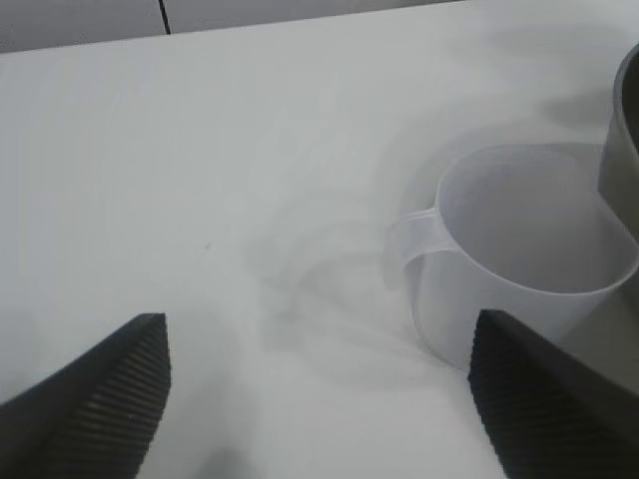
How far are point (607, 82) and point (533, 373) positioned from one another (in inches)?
13.69

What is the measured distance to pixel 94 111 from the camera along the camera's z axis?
0.347m

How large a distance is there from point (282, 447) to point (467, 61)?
31.0 cm

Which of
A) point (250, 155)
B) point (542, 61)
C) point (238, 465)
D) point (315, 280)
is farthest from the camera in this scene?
point (542, 61)

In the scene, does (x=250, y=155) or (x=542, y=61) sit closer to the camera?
(x=250, y=155)

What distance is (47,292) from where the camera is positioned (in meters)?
0.254

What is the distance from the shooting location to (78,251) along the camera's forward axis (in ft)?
0.888

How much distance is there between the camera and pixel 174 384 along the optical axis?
22.7 centimetres

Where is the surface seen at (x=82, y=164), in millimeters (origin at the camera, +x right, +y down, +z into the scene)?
(-147, -38, 313)

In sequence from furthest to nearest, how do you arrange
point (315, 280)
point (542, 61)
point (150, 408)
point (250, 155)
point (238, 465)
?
point (542, 61)
point (250, 155)
point (315, 280)
point (238, 465)
point (150, 408)

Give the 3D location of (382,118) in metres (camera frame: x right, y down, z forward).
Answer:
(0.038, -0.072, 0.346)

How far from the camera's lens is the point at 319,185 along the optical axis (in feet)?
0.995

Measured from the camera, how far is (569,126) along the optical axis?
33.8cm

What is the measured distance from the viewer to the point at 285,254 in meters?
0.270

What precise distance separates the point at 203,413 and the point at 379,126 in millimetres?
208

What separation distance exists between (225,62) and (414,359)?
26.6 cm

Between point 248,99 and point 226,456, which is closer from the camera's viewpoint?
point 226,456

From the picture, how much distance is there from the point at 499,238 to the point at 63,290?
0.221m

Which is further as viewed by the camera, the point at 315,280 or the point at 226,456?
the point at 315,280

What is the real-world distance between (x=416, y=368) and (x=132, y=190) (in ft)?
0.617

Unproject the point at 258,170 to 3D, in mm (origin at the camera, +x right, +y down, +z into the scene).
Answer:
(-41, -34, 311)

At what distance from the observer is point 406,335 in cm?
24.1

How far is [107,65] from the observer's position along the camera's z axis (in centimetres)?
38.1
